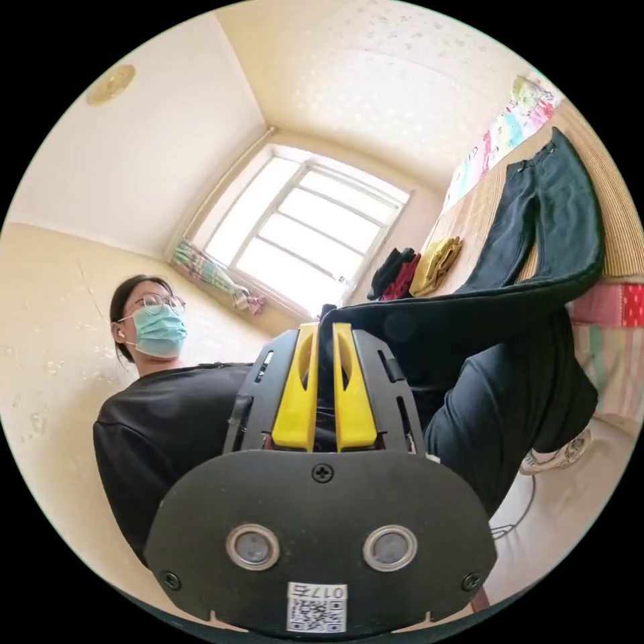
I'd like to know the distance between pixel (353, 265) and pixel (276, 282).
(a) 0.41 meters
(b) 0.84 meters
-> b
depth from camera for pixel (263, 300)
(a) 1.72 meters
(b) 0.94 meters
(c) 0.28 meters
(d) 0.51 meters
-> a
At what distance from the camera does pixel (353, 265) appear?
(a) 0.90 meters
(b) 0.44 meters
(c) 1.86 meters
-> c
distance camera pixel (276, 282)
(a) 1.25 meters
(b) 3.07 meters
(c) 0.80 meters
(d) 1.96 meters
-> d
Distance of pixel (305, 275) from the lens?
(a) 6.07 meters
(b) 3.41 meters
(c) 1.92 meters
-> c
Along the viewing direction, how far away is pixel (194, 272)?
(a) 0.58 meters
(b) 1.79 meters
(c) 1.02 meters
(d) 3.15 meters
-> b
